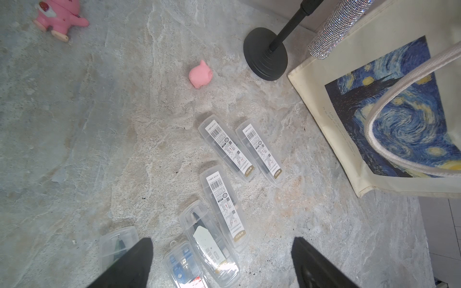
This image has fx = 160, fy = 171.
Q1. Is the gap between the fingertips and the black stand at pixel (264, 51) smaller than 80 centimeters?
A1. yes

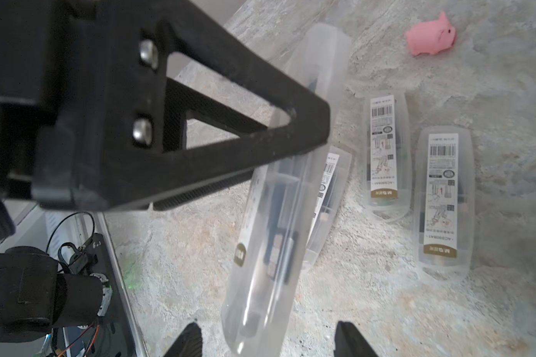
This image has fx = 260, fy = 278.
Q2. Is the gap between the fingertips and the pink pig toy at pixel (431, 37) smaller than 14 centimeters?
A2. no

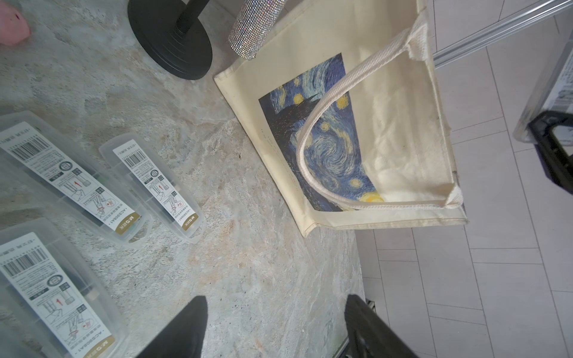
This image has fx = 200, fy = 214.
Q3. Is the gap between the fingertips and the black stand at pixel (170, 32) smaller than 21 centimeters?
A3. no

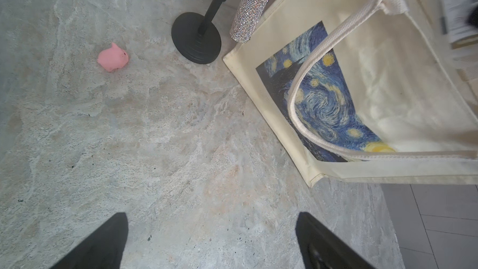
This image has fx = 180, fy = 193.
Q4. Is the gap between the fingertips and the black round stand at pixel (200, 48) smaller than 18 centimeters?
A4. no

